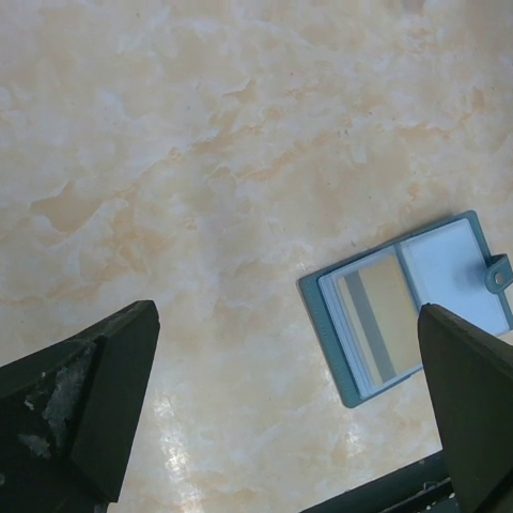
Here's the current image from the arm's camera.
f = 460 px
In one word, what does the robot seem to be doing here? Reaching
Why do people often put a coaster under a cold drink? It keeps moisture from the glass from marking the surface underneath.
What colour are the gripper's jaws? Black or very dark grey
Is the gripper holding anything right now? No, its jaws are open with nothing held between them.
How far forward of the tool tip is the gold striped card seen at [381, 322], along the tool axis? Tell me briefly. Approx. 10.5cm.
